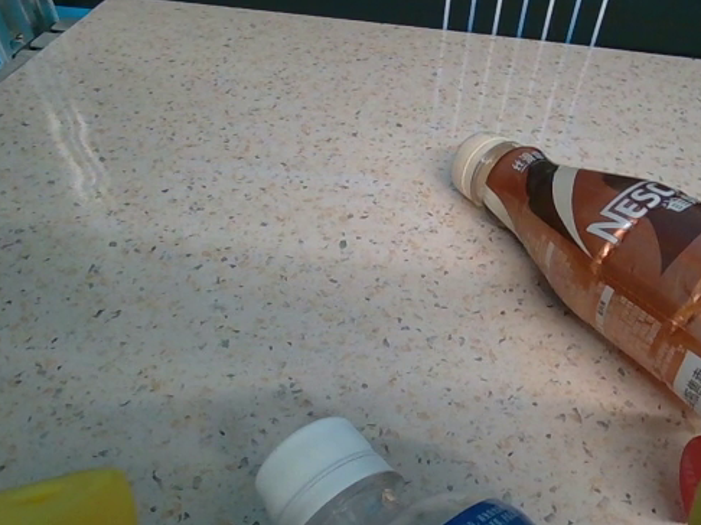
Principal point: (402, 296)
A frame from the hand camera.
I'm trying to figure out where the brown-labelled bottle is compared to the tips of the gripper fingers. Can you give me x, y, z in inches? The axes follow the camera: x right, y down, z forward.
(3.0, -1.4, 3.3)

